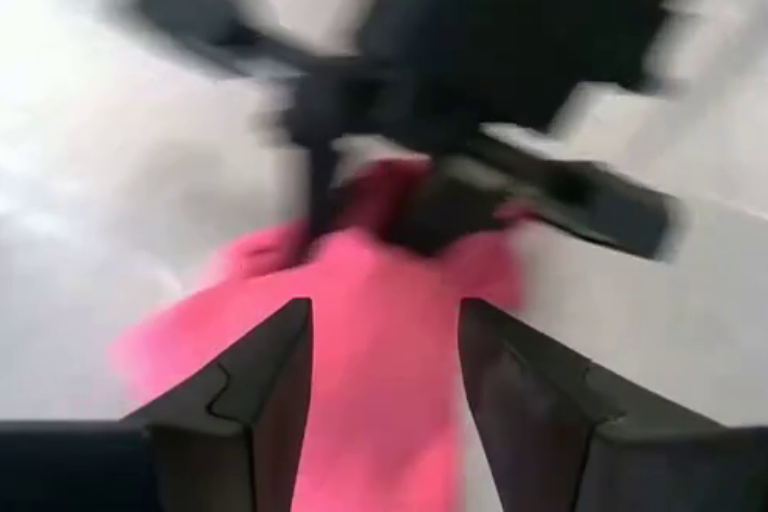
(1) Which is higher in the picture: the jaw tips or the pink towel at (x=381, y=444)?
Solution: The jaw tips are higher in the picture.
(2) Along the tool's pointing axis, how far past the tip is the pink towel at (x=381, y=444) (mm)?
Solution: The pink towel is 41 millimeters ahead.
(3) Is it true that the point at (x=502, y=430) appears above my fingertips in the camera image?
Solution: No.
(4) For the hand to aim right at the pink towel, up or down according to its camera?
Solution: Down in the wrist-cam view.
